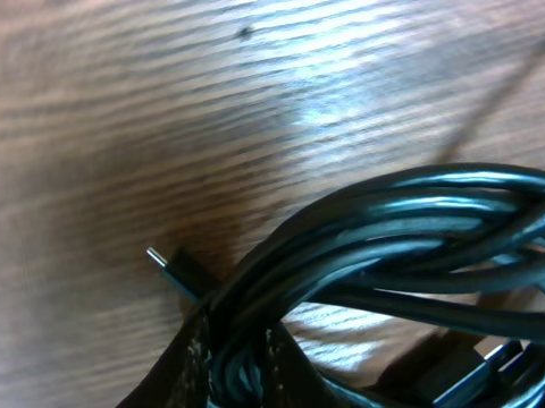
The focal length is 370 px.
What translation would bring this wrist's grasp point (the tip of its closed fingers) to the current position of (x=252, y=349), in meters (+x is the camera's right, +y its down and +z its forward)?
(0.004, 0.004, 0.001)

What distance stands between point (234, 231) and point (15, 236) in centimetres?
6.8

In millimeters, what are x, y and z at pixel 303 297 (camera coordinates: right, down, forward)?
(8, 25, 98)

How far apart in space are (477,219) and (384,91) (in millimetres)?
43

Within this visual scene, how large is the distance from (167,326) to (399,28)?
0.113 m

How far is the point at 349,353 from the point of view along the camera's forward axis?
0.125 metres

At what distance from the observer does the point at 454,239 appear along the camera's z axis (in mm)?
96

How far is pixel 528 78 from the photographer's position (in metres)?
0.112

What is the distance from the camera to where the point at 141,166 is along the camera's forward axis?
0.349ft

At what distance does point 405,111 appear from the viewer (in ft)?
0.362

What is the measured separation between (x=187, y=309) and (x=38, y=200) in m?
0.057

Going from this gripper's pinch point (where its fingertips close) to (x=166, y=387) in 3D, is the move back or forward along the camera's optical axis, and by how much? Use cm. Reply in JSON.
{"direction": "back", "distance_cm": 3.6}

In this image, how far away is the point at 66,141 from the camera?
0.103 metres

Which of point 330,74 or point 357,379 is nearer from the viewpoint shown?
point 330,74

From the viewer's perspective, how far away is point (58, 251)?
10.9 centimetres

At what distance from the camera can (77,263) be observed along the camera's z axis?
111 mm

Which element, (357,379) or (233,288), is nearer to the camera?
(233,288)

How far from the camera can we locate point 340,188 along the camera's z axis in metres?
0.113

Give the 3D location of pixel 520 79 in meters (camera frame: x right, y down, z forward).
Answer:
(0.071, -0.036, 0.112)

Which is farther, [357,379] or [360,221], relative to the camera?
[357,379]

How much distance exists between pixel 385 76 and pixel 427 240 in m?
0.048

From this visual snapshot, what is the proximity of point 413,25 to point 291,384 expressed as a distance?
9.8 cm

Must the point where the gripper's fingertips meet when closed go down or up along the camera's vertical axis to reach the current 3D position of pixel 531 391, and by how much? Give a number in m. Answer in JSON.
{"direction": "down", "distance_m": 0.023}

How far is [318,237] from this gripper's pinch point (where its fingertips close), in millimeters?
33

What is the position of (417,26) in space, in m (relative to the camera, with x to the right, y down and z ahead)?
(0.040, -0.049, 0.106)
